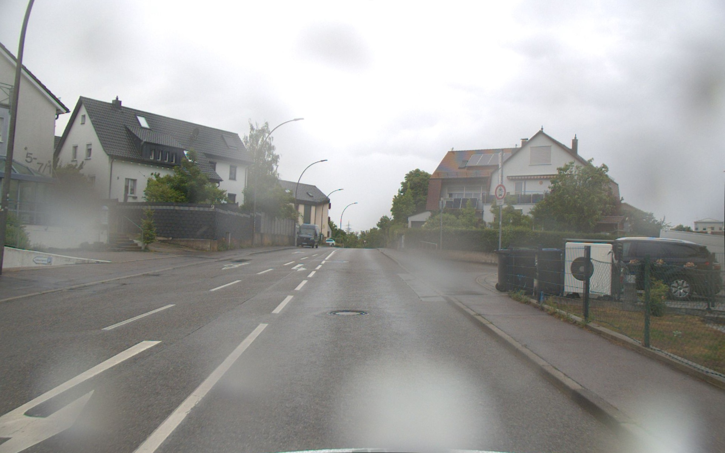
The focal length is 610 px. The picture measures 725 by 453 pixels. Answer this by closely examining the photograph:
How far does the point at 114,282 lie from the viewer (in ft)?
55.6

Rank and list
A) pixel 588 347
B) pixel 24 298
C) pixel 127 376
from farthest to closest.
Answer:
1. pixel 24 298
2. pixel 588 347
3. pixel 127 376

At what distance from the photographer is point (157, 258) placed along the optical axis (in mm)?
27742

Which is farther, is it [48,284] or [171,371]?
[48,284]

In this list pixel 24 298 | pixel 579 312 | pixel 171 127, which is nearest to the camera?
pixel 579 312

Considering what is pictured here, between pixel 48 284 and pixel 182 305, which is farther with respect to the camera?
pixel 48 284

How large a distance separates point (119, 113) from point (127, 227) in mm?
18136

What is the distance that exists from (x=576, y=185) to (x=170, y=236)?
27.0 m

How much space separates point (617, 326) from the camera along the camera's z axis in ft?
32.0

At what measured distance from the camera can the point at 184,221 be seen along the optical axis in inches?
1457

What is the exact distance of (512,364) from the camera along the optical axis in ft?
23.8

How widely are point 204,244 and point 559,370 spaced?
1283 inches

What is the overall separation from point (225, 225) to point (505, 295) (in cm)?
2862

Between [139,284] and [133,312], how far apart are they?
228 inches

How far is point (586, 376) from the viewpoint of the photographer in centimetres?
623

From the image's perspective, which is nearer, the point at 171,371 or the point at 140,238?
the point at 171,371

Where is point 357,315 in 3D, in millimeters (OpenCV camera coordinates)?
(-196, 1579, 10860)

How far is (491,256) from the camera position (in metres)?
38.2

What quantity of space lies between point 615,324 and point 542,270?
6.96 ft

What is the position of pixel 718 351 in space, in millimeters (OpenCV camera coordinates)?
(4614, 1619, 8030)

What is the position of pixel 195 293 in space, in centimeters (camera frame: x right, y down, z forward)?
(-406, 159, 1431)

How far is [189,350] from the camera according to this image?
7.60m

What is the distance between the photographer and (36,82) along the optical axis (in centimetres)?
3175
